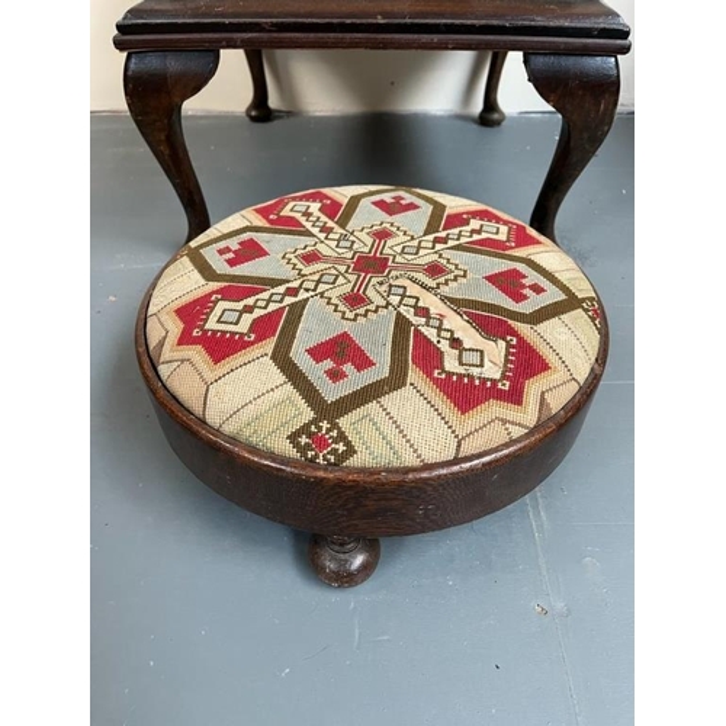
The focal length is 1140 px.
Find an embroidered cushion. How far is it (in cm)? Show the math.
Pixel: (372, 325)
Edge pixels: (150, 325), (603, 325)
Apparent size = 603 - 150 = 453 px
Actual size ~ 30.3 cm
Depth = focal length * actual size / apparent size = 1140 * 30.3 / 453 = 76.3 cm
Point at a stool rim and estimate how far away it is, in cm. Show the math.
Pixel: (362, 474)
Edge pixels: (153, 395), (558, 430)
Apparent size = sqrt((558 - 153)**2 + (430 - 395)**2) = 407 px
Actual size ~ 25.7 cm
Depth = focal length * actual size / apparent size = 1140 * 25.7 / 407 = 72.0 cm
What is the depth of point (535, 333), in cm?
76.2
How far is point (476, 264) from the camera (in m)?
0.810
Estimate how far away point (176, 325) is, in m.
0.779
